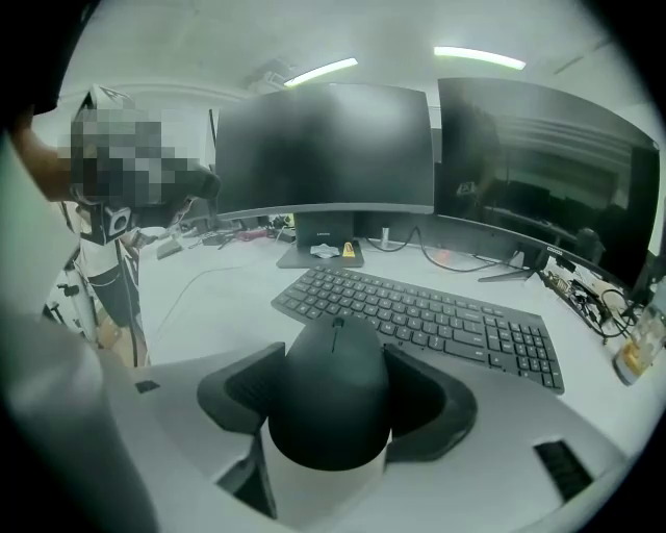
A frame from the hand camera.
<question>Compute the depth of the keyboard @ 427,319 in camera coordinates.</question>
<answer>approx. 0.176 m</answer>
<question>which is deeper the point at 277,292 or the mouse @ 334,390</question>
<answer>the point at 277,292</answer>
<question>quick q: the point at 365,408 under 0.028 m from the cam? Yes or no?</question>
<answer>no</answer>
